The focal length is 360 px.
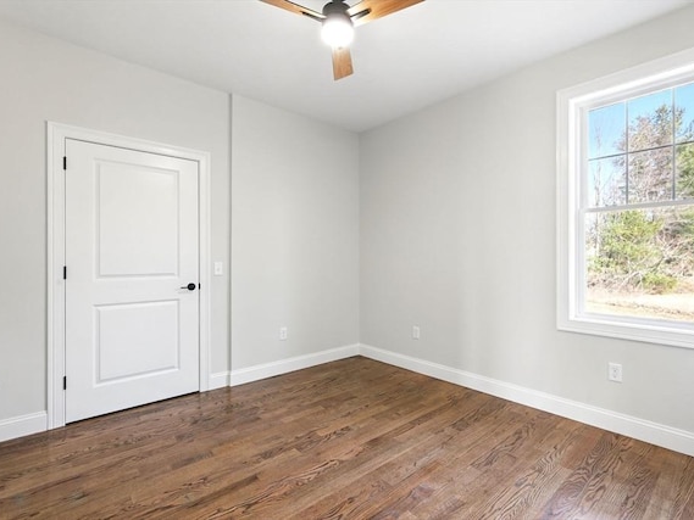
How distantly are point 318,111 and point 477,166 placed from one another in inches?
68.3

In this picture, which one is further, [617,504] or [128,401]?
[128,401]

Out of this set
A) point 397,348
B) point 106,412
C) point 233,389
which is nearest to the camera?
point 106,412

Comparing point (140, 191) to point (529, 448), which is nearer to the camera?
point (529, 448)

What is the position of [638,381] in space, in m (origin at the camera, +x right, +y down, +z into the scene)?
(1.93, 0.81, 2.31)

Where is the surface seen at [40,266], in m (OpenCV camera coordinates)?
(-2.09, 0.04, 2.55)

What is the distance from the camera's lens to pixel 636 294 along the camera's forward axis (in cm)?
244

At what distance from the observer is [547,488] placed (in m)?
1.85

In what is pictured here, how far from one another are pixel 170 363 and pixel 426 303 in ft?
7.95

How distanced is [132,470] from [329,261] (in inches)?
103

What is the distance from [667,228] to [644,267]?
288 mm

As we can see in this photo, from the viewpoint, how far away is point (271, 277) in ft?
12.2

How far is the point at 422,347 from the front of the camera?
3.70 m

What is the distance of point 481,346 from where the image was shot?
3182mm

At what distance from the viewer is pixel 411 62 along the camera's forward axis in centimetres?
280

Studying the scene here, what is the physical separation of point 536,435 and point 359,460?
1.23 m

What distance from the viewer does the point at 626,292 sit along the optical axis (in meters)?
2.48

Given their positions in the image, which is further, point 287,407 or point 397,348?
point 397,348

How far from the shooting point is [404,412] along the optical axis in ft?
9.19

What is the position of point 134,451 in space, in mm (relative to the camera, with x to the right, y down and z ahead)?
(-1319, 1193, 2297)

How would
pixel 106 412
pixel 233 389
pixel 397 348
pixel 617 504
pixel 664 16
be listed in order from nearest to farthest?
pixel 617 504, pixel 664 16, pixel 106 412, pixel 233 389, pixel 397 348

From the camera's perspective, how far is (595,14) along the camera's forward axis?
220 cm

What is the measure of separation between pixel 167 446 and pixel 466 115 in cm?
352
